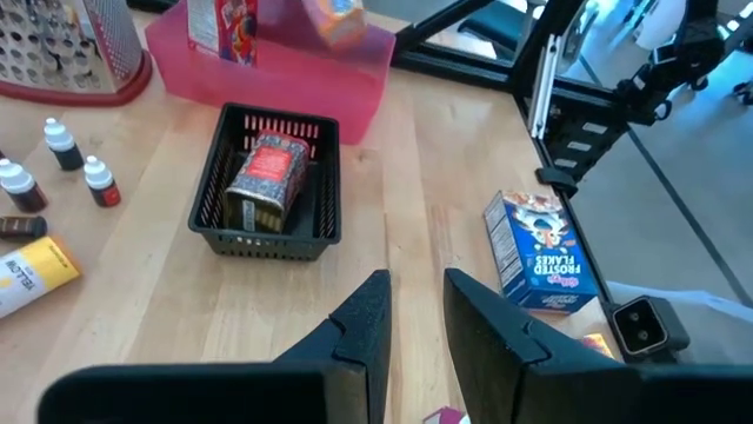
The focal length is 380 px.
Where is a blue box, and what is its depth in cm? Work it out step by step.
Position in the image: (539, 258)
Opposite edges: (526, 193), (554, 311)
Size in the image = √((554 − 526)² + (311 − 193)²) = 121 px
Physical size ≈ 12.3 cm
Depth = focal length × physical size ÷ size in the image = 380 × 12.3 ÷ 121 = 38.6 cm
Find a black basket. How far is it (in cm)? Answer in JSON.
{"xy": [291, 124], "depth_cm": 37.3}
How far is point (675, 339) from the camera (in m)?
0.323
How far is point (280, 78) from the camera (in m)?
0.387
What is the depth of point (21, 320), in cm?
25.3
